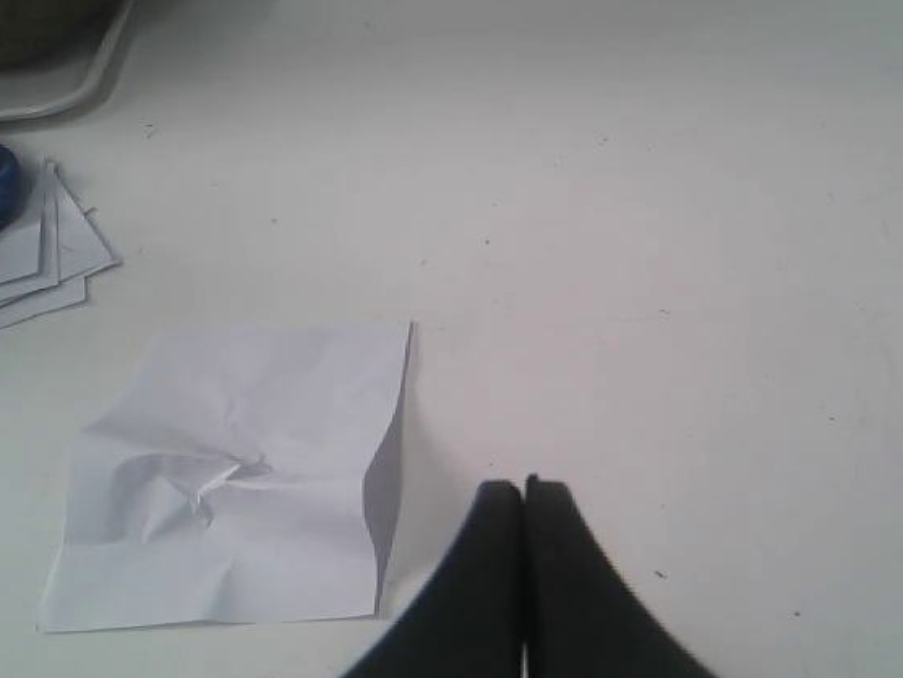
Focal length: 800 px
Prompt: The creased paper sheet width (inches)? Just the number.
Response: 4

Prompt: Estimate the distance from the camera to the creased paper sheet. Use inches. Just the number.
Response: 11

